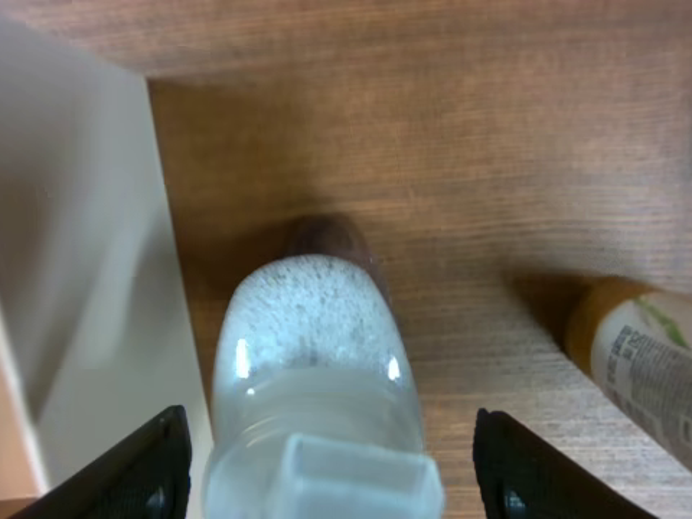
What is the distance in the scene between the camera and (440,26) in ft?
0.596

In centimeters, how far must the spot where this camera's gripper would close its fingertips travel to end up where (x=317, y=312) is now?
3.2

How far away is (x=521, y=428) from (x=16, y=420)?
0.763ft

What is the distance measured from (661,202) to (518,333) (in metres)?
0.080

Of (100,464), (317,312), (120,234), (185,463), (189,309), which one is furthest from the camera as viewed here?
(189,309)

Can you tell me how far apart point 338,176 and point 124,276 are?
0.089 metres

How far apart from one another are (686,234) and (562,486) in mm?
180

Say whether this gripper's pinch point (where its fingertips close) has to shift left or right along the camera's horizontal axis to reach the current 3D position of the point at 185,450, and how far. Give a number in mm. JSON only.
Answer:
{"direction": "left", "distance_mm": 31}

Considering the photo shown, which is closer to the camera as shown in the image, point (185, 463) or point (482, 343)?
point (185, 463)

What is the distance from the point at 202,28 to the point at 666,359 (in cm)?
20.1

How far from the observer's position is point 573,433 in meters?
0.213

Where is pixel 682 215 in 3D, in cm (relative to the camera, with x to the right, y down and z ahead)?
(14.1, -1.8, 19.4)

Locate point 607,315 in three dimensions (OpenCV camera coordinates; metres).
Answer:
(0.099, 0.021, 0.177)

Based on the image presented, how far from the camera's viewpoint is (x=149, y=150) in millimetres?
183

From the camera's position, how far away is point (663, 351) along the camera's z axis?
0.474 feet

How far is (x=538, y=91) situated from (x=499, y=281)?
0.258ft

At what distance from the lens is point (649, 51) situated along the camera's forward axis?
182mm

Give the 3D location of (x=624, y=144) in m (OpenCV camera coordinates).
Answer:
(0.114, -0.047, 0.189)

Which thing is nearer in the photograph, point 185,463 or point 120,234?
point 185,463

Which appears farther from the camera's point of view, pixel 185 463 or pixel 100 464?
pixel 185 463

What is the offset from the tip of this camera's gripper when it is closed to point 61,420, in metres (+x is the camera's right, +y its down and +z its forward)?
(-0.069, 0.005, 0.018)

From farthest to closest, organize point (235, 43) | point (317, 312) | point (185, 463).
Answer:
point (235, 43) → point (317, 312) → point (185, 463)

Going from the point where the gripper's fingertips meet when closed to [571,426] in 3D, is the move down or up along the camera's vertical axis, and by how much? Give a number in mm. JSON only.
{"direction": "down", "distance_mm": 42}

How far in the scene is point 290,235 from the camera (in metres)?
0.197

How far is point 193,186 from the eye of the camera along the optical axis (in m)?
0.194

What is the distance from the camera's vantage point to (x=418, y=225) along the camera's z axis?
0.644 ft

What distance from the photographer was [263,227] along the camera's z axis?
19.7 cm
